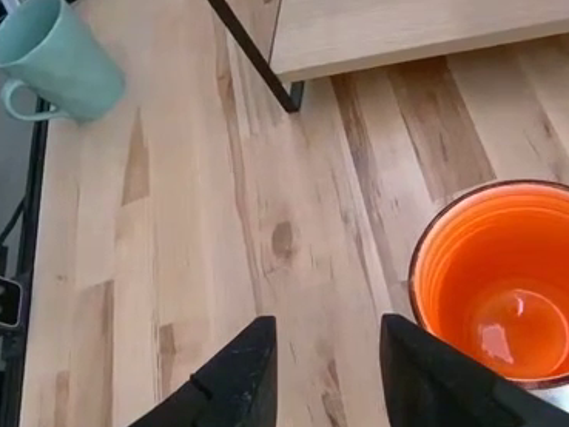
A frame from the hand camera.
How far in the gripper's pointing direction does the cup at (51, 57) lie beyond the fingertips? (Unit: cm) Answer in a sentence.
In the pointing direction, the distance still to close between the jaws and the cup at (51, 57) is 38.4 cm.

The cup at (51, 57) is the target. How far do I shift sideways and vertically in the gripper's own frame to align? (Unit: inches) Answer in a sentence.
The sideways and vertical offset from the gripper's axis to the cup at (51, 57) is 8.8 in to the left and 2.4 in up.

